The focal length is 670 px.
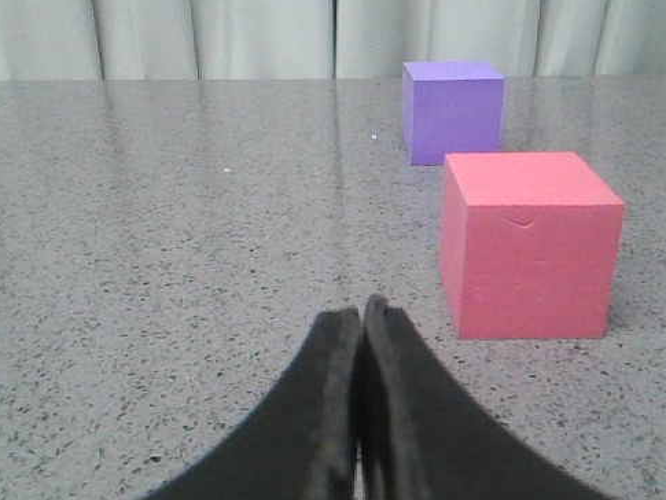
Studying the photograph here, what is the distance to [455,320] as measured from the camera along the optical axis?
280 millimetres

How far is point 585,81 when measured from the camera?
2.209 feet

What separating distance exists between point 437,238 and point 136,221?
6.66 inches

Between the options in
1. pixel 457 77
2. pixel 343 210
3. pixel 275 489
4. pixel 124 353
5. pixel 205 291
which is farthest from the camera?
pixel 457 77

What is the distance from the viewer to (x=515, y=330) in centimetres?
27.2

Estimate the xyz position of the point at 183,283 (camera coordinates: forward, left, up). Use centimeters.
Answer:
(32.2, 7.0, -1.5)

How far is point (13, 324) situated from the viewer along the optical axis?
0.967 feet

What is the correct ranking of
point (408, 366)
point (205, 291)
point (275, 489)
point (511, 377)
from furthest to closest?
point (205, 291) → point (511, 377) → point (408, 366) → point (275, 489)

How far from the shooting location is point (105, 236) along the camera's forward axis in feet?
1.211

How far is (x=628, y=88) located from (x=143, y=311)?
0.535 metres

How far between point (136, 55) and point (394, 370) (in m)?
0.679

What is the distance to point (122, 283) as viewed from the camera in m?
0.323

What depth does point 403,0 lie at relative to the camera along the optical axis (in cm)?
67.9

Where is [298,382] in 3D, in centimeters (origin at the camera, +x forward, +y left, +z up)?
(9.3, 0.5, -1.8)

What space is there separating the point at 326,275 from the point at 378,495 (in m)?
0.232

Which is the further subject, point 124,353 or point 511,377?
point 124,353

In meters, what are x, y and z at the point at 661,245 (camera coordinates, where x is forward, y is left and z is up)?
(0.345, -0.170, 0.003)

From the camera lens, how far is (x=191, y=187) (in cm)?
43.2

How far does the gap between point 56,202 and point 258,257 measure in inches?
5.89

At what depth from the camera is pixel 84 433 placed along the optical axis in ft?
0.769

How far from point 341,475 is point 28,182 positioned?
0.424 meters

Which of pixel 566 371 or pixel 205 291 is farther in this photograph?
pixel 205 291

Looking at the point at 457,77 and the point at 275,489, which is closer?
the point at 275,489
